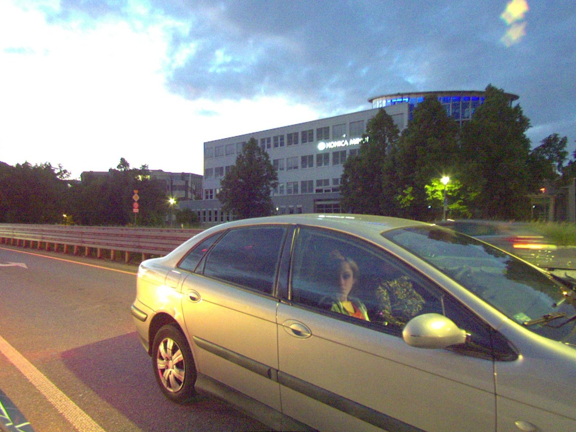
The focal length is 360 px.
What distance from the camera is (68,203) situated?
178 ft

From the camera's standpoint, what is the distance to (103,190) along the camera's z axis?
6330cm

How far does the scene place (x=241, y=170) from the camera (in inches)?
1532

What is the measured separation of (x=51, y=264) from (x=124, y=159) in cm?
5939

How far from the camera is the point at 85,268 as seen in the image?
1055 cm

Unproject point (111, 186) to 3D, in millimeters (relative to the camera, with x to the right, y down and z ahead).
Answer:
(-31428, -5104, 63072)

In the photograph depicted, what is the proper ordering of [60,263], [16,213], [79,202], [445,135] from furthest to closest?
[79,202] > [16,213] > [445,135] > [60,263]

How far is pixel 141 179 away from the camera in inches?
2011

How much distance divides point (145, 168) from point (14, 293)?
48095 millimetres

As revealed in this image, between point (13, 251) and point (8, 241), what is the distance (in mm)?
4972

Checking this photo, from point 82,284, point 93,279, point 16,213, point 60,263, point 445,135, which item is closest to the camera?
point 82,284

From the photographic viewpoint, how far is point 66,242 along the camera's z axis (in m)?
14.1

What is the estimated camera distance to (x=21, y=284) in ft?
26.2

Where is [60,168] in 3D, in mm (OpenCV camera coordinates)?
(-41301, -8338, 63988)

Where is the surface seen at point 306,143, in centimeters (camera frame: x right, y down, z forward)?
(271, -1036, 5312)

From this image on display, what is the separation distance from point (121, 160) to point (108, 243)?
58.5 m

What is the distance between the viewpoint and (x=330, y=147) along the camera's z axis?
50.7m

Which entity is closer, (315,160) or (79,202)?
(315,160)

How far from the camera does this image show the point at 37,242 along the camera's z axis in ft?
53.2

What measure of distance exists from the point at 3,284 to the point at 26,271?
7.58ft

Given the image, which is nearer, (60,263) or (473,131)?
(60,263)

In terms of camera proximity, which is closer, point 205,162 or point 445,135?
point 445,135

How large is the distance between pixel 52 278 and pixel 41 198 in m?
50.9
